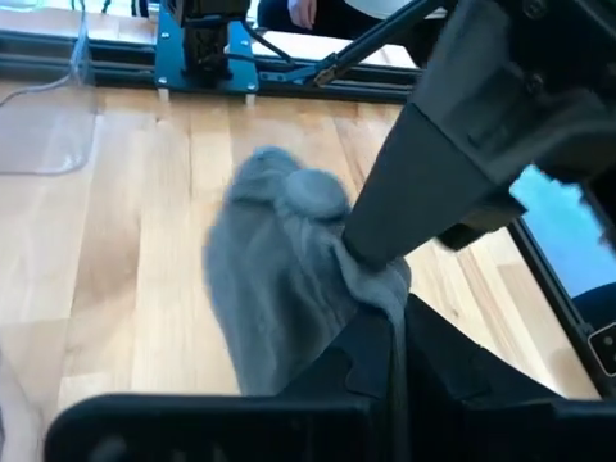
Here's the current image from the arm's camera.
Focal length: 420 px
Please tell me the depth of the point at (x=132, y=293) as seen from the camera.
Close to 0.380m.
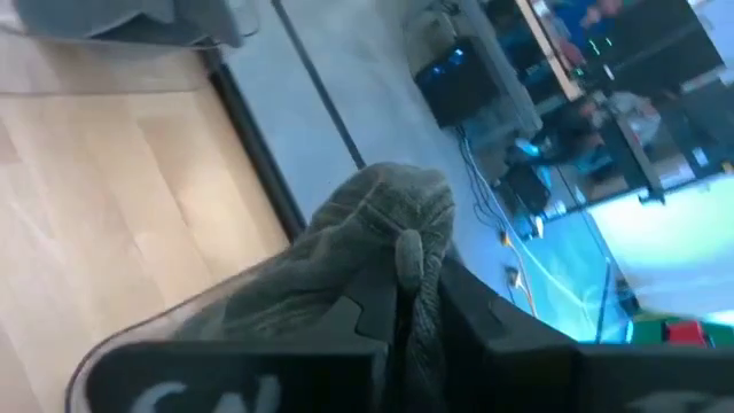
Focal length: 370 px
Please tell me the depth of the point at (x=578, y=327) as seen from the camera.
Close to 3.246m.
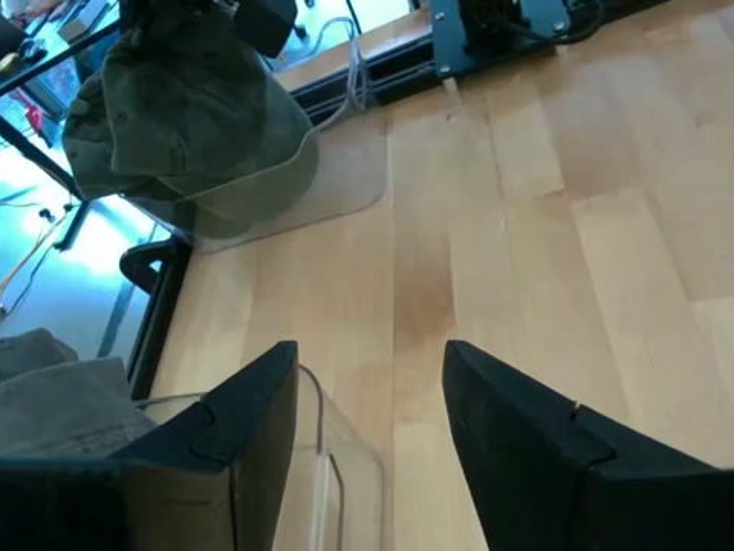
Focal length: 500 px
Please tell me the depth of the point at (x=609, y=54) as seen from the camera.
Close to 0.460m.
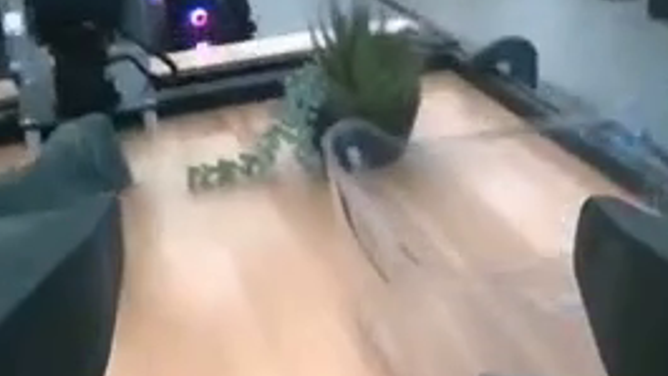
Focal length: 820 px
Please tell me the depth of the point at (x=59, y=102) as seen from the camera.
Close to 0.711m.
